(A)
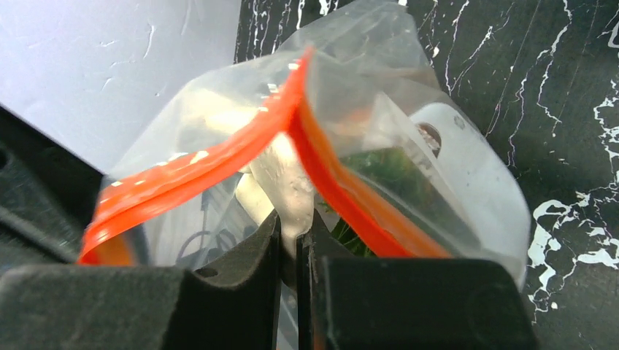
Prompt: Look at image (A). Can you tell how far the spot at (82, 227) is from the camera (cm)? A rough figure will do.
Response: ~11 centimeters

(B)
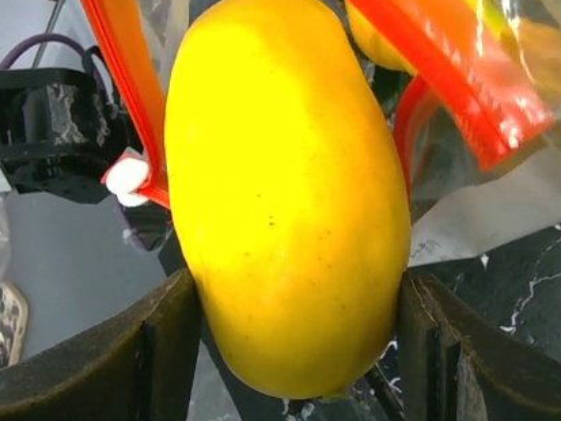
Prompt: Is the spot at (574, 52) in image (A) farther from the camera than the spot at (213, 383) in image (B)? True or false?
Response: False

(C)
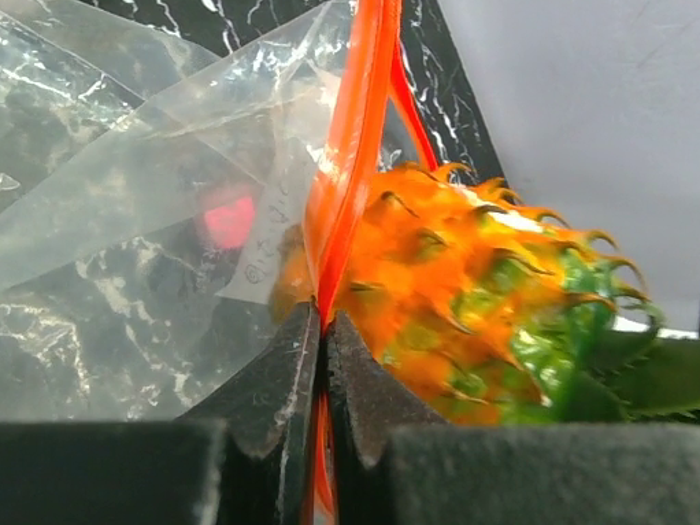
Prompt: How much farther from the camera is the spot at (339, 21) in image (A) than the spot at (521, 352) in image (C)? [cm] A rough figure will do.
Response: 20 centimeters

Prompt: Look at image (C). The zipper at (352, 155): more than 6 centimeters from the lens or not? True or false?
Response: True

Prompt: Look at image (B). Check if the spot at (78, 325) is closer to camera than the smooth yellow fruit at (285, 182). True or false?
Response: False

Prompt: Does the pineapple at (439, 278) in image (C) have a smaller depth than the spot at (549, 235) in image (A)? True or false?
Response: True

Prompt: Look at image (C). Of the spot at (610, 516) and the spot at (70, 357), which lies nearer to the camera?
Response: The spot at (610, 516)

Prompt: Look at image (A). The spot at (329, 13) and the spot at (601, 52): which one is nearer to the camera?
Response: The spot at (601, 52)

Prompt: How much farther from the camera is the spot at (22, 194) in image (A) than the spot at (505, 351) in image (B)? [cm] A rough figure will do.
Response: 2 centimeters

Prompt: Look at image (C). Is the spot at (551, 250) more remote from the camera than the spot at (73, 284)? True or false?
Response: False

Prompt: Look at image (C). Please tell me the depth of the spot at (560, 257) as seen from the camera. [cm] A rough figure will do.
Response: ~18 centimeters

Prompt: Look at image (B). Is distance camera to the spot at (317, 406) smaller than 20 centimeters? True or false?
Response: False

